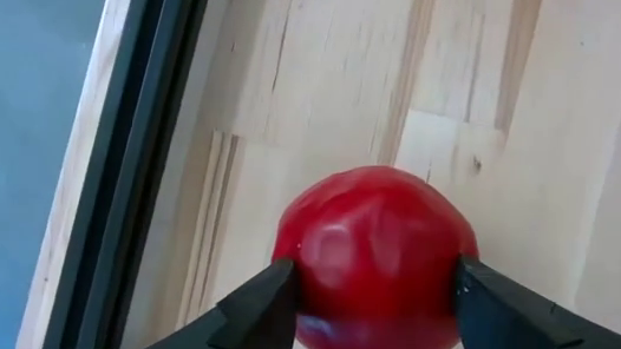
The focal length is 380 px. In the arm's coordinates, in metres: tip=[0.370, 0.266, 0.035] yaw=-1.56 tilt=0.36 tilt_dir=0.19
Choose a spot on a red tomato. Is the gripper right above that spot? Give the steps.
Red tomato: at (376, 235)
Going straight down, the gripper lands at: (377, 277)
Offset right in the picture ≈ 0.000 m
Offset up in the picture ≈ 0.012 m
Picture right, in the arm's axes = (cos(yaw), sin(yaw)) = (cos(-1.56), sin(-1.56)) = (0.011, -1.000)
Picture up, in the arm's axes = (-sin(yaw), cos(yaw)) = (1.000, 0.011)
Move = offset right × picture right + offset up × picture up = 0.000 × (0.011, -1.000) + 0.012 × (1.000, 0.011) = (0.012, 0.000) m
New position = tip + move = (0.370, 0.266) + (0.012, 0.000) = (0.382, 0.266) m
Length of the move = √(0.012² + 0.000²) = 0.012 m
Lined up (within 0.02 m)? 0.012 < 0.02, so yes
